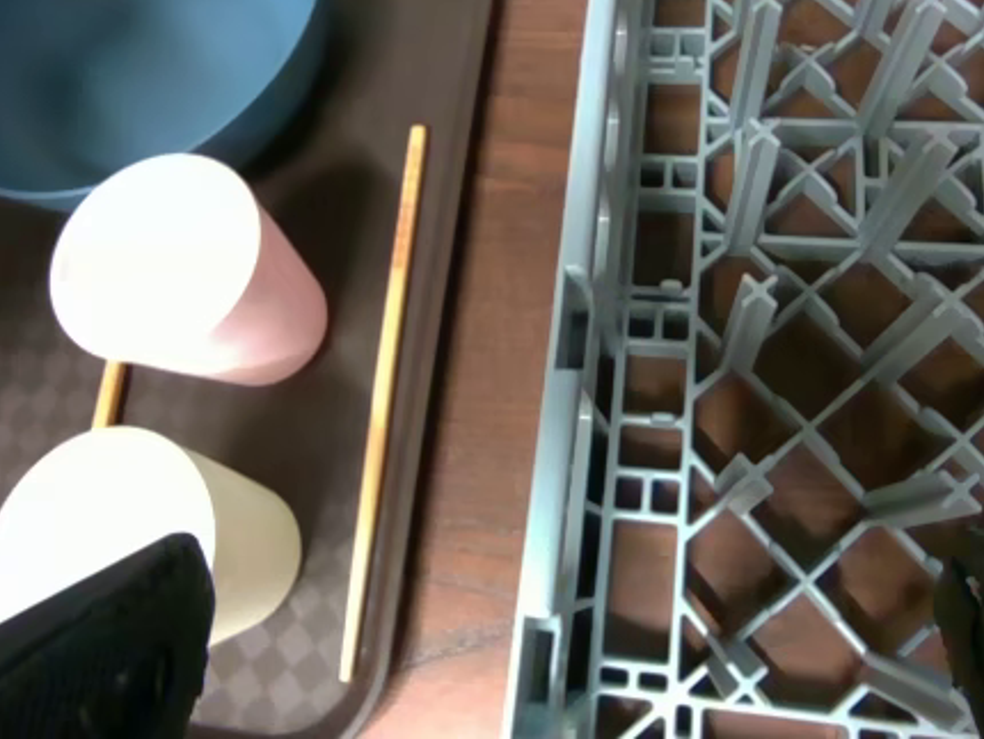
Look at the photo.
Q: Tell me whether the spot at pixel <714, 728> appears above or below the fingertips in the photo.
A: below
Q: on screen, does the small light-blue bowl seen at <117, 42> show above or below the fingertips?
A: above
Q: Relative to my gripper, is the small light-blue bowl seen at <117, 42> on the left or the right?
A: left
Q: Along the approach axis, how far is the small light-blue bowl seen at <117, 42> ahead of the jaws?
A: 345 millimeters
